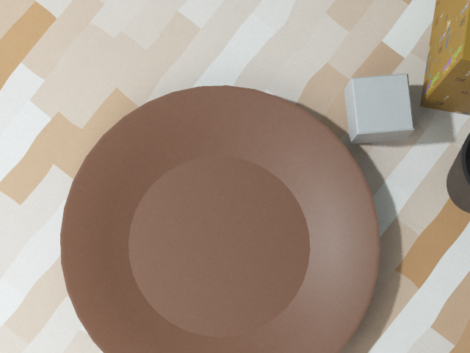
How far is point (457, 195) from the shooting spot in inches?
52.23

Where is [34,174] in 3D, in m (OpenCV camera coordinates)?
(-0.157, -0.001, 1.347)

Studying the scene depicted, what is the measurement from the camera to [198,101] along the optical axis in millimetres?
1344

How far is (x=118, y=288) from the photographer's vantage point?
1.328 meters

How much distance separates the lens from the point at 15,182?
4.413 ft

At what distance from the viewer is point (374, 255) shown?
52.39 inches

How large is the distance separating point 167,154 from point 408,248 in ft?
0.671

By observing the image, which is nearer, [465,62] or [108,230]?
[465,62]

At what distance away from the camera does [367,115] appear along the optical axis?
1.326 meters

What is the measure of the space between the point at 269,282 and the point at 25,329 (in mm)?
192

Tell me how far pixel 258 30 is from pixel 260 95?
0.063 m

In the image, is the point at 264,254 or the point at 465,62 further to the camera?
the point at 264,254

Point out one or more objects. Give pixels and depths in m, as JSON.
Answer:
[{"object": "cube", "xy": [379, 108], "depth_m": 1.328}]

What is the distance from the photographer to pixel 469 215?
136.5cm

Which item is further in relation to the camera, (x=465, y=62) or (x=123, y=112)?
(x=123, y=112)

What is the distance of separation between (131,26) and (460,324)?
1.153 ft

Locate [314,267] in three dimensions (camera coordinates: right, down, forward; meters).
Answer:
(0.062, 0.071, 1.344)

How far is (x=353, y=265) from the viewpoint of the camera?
4.380 ft
